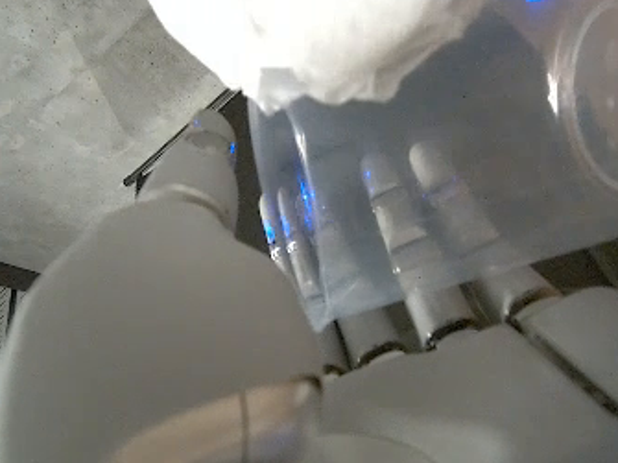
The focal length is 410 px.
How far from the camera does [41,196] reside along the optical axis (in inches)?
44.26

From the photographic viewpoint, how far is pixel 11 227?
3.869ft

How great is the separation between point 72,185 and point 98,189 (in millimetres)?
61

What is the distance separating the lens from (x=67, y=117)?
968mm

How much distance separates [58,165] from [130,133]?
0.20 m

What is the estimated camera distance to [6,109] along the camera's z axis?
91.8cm

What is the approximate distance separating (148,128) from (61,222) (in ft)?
1.36

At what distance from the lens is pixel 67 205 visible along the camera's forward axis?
3.853 ft

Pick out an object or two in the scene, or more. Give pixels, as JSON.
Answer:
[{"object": "clear measuring cup", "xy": [554, 109]}]

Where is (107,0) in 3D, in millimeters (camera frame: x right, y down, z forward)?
(-377, -399, 809)

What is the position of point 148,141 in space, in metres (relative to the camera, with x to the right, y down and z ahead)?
(-0.406, -0.210, 1.073)

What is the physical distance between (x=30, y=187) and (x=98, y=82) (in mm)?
364

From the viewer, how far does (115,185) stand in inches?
45.64

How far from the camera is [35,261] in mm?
1315

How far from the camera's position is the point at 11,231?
1.19 meters

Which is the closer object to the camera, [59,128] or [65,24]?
[65,24]
